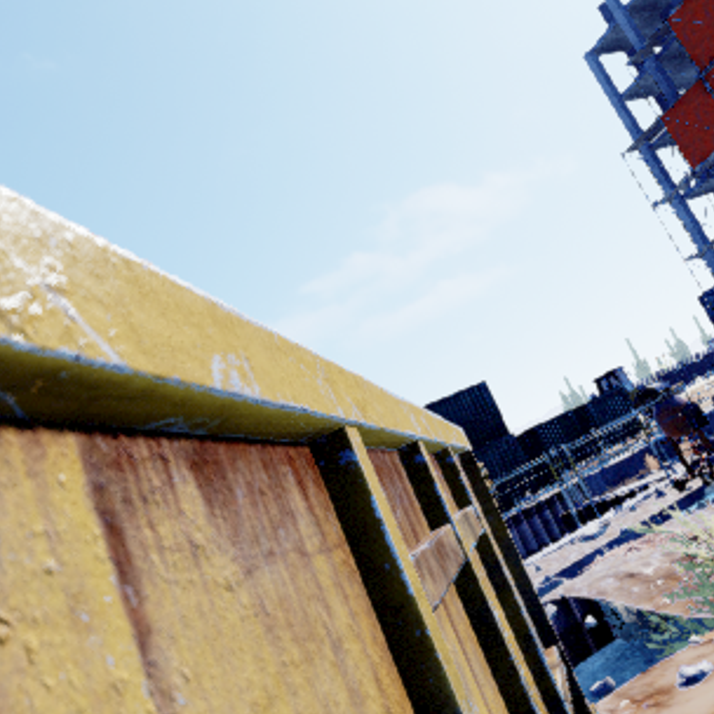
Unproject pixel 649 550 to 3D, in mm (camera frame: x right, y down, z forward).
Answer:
(3088, 1966, 7899)

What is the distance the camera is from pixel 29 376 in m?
0.45

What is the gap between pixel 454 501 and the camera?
8.72 ft

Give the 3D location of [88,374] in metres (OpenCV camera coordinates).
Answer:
(-0.16, 0.01, 0.49)

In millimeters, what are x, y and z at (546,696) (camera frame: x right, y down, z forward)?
(621, 1054, 2522)

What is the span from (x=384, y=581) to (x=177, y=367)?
2.04 feet

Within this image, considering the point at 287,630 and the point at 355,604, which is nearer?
the point at 287,630

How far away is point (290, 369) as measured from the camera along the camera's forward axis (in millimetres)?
927

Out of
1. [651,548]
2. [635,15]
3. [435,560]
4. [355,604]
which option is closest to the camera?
[355,604]

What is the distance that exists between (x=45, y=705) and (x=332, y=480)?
0.71 meters

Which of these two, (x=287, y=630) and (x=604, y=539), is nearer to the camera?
(x=287, y=630)

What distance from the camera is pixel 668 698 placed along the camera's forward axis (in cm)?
450

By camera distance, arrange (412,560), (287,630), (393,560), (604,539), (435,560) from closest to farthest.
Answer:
1. (287,630)
2. (393,560)
3. (412,560)
4. (435,560)
5. (604,539)

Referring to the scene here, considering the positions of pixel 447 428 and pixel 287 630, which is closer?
pixel 287 630

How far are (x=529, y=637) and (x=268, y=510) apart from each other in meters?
1.94

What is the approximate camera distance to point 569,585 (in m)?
8.01

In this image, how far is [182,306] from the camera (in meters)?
0.66

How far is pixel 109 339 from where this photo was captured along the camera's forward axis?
0.51 meters

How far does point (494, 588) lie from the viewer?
2595 millimetres

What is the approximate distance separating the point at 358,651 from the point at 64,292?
651 mm

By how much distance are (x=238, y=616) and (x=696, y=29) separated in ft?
148

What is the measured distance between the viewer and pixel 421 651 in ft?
3.57

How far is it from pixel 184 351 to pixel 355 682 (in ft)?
1.60
